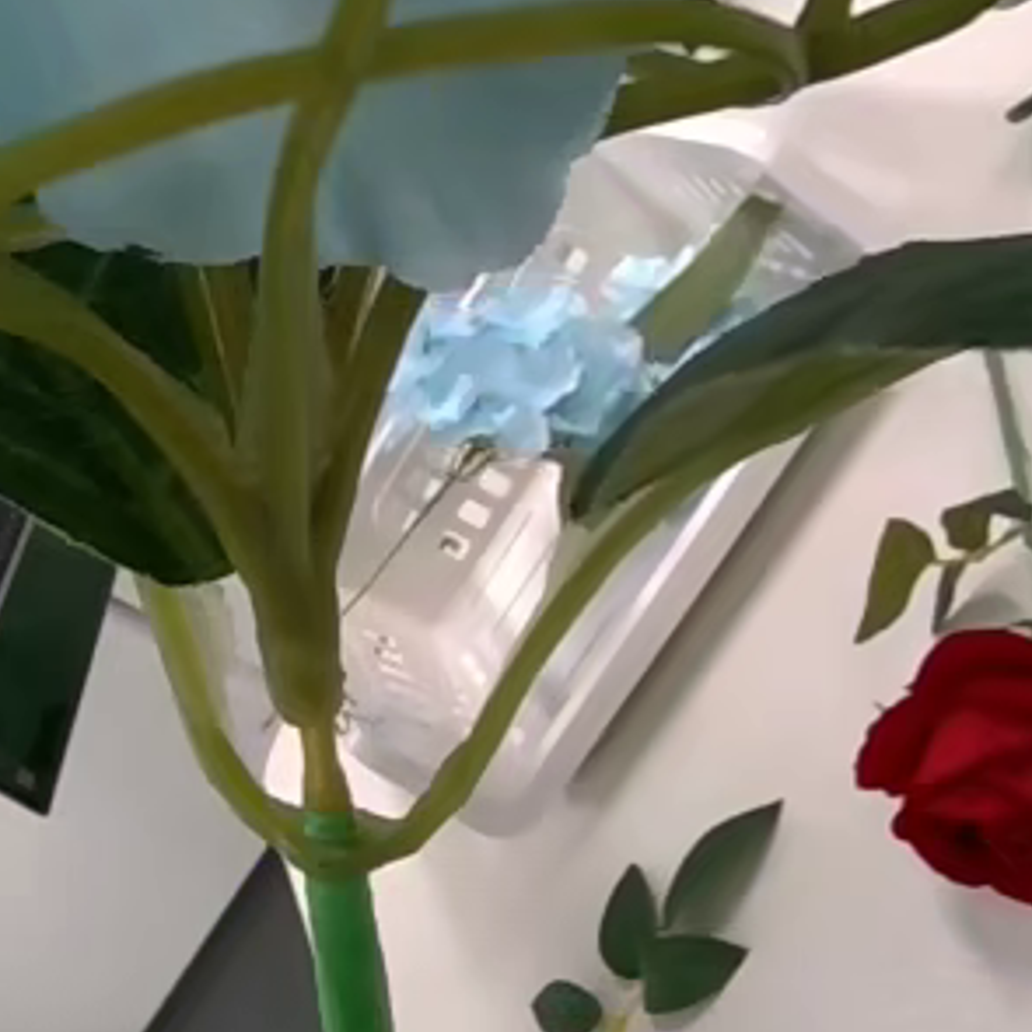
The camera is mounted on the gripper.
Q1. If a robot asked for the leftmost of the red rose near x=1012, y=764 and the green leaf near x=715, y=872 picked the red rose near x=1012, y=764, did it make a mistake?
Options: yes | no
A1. yes

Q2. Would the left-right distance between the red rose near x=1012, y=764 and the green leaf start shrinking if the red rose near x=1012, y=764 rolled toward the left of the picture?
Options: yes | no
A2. yes

